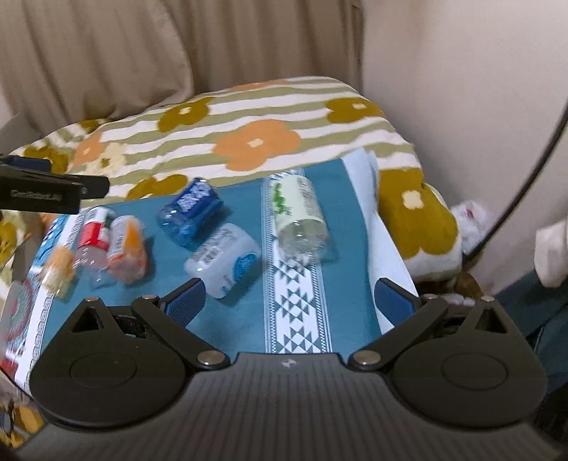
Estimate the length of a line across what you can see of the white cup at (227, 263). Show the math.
Physical span ≈ 5.8 cm
Edges: (205, 241), (242, 277)
Apparent span = √((242 - 205)² + (277 - 241)²) = 52 px
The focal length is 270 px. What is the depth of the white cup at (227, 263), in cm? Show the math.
Depth = focal length · physical span / apparent span = 270 · 5.8 / 52 = 30.1 cm
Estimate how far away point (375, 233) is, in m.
0.281
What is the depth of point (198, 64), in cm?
117.7
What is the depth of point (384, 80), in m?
0.995
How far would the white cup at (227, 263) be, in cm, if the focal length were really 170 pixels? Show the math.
Depth = focal length · physical span / apparent span = 170 · 5.8 / 52 = 19.0 cm
